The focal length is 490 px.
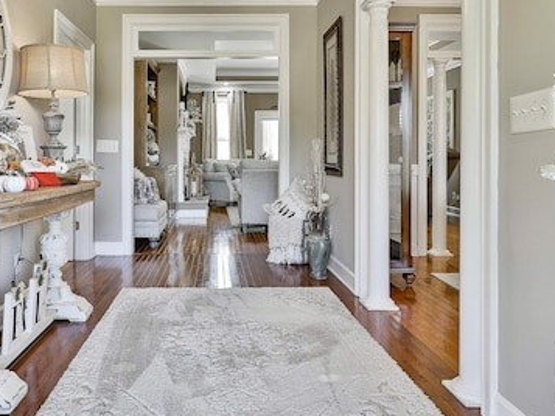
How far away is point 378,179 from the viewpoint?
345cm

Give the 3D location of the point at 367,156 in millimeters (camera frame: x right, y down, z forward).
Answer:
(609, -371, 3494)

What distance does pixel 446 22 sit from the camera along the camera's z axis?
4.65m

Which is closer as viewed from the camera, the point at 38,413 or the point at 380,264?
the point at 38,413

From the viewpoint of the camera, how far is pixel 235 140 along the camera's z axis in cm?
1178

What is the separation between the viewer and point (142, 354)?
8.11ft

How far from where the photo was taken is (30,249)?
3.14 metres

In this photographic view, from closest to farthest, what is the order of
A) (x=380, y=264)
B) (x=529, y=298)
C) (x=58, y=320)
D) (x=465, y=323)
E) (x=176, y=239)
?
(x=529, y=298)
(x=465, y=323)
(x=58, y=320)
(x=380, y=264)
(x=176, y=239)

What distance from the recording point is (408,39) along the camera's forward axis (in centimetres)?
420

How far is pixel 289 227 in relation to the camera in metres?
4.74

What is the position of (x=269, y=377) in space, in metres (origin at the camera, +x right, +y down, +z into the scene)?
(-0.05, 0.76, 2.29)

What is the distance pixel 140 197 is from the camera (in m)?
5.74

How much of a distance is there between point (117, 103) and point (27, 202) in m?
3.17

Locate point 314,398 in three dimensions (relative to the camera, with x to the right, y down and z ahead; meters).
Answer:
(0.14, 0.78, 2.14)

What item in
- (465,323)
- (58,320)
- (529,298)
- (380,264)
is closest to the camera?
(529,298)

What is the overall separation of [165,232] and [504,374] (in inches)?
208

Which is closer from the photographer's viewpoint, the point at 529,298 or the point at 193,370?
the point at 529,298

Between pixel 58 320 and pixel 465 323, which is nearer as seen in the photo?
pixel 465 323

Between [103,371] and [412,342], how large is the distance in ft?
5.49

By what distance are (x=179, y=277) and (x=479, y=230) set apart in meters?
2.62

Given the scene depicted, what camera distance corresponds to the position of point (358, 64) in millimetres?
3533

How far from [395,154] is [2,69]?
10.1 feet

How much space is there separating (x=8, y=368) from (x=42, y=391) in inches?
12.8
